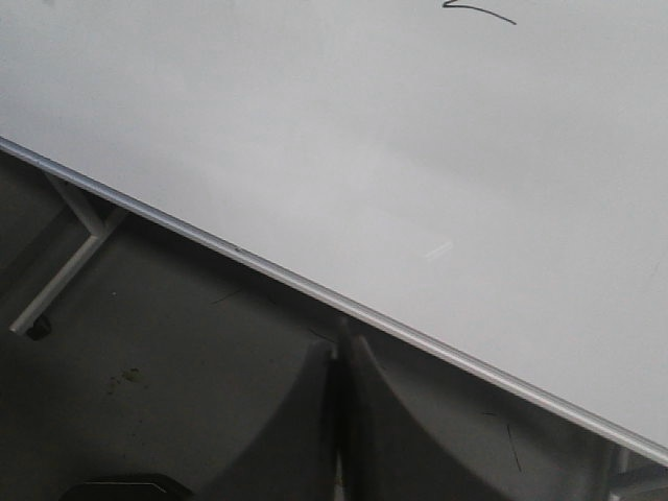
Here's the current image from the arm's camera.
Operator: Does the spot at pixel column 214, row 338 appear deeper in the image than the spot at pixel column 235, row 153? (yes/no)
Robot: Yes.
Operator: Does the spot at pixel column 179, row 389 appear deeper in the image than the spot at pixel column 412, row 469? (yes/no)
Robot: Yes.
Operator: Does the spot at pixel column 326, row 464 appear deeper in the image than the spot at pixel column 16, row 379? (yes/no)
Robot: No.
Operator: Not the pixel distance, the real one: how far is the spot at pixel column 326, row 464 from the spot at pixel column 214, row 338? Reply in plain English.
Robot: Close to 1.266 m.
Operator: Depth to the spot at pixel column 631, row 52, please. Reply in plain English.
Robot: Somewhere near 0.338 m.
